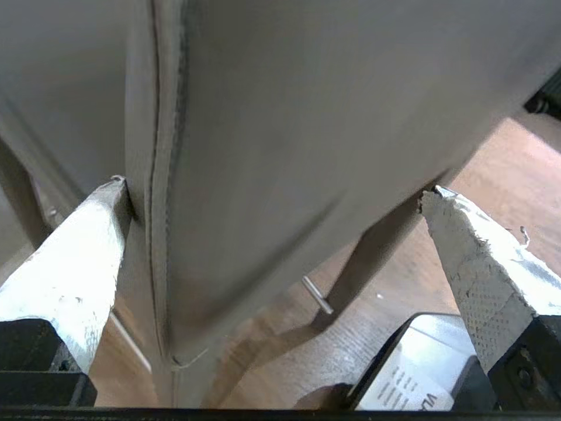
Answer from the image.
<question>Checking: how far is the surface at (x=108, y=36) from my camera right now in centimetres? Answer in a sentence.</question>
<answer>From where the picture was taken, the surface at (x=108, y=36) is about 30.3 cm away.</answer>
<question>Compute the norm of the vector from the surface at (x=391, y=362) to the surface at (x=108, y=36). In centimetres, please. Answer in a sentence.</question>
<answer>The estimated distance from the surface at (x=108, y=36) to the surface at (x=391, y=362) is 50.3 cm.</answer>
<question>Please give distance of the surface at (x=75, y=26) from the surface at (x=90, y=96). In centimetres, please. Answer in a sentence.</question>
<answer>As the crow flies, the surface at (x=75, y=26) to the surface at (x=90, y=96) is 10.2 cm.</answer>
<question>So how far away from us is the surface at (x=90, y=96) in this picture in centimetres? Answer in a sentence.</question>
<answer>The camera sees the surface at (x=90, y=96) at a depth of 25.1 cm.</answer>
